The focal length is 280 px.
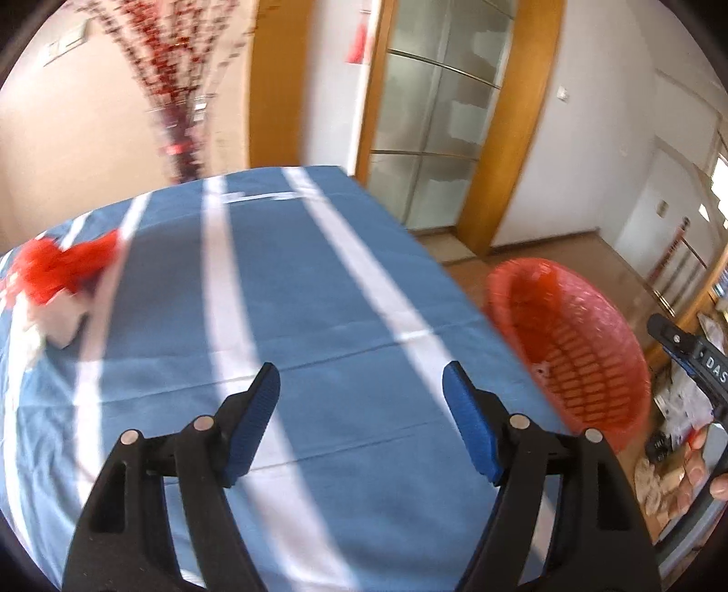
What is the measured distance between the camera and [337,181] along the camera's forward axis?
406mm

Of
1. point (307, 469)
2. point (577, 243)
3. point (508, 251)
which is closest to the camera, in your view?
point (307, 469)

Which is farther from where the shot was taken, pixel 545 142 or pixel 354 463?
pixel 545 142

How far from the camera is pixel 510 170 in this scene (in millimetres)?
1267

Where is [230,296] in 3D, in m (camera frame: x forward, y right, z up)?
(0.212, -0.109, 0.001)

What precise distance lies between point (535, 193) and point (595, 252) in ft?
5.46

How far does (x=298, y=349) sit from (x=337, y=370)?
0.03m

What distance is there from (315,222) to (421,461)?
0.26 m

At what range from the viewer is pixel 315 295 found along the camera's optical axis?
0.747ft

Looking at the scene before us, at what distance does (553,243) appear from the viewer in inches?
83.42

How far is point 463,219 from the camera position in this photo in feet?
5.59

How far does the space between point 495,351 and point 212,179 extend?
454 millimetres

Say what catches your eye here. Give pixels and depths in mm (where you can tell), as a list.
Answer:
- basket [573, 350]: 373 mm
- red plastic bag [59, 269]

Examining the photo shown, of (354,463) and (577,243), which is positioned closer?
(354,463)

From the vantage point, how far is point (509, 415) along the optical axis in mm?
75

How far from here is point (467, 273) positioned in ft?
5.12

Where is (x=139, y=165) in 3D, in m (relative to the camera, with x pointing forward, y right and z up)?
(0.541, -0.636, 0.380)

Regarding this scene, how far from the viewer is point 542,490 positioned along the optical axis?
0.145 ft
